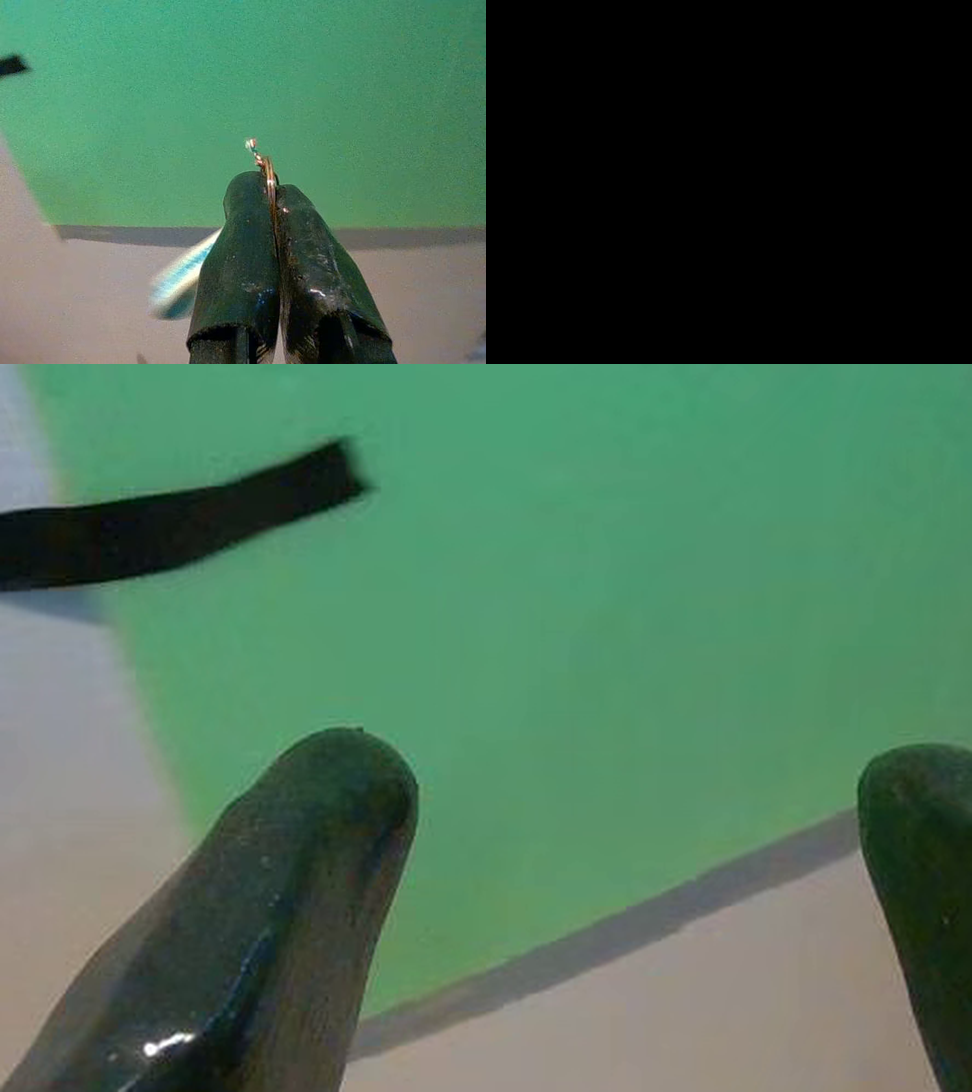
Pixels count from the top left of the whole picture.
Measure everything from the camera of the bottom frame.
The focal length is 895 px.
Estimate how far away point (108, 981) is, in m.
0.061
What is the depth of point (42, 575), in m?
0.167
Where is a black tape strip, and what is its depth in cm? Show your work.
Position in the image: (100, 533)
Edge pixels: (102, 502), (119, 581)
Span in pixels = √((119 − 102)² + (581 − 502)²) = 81 px
Physical span ≈ 1.5 cm
Depth = focal length × physical span ÷ span in pixels = 895 × 1.5 ÷ 81 = 16.6 cm
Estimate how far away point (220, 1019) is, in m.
0.058
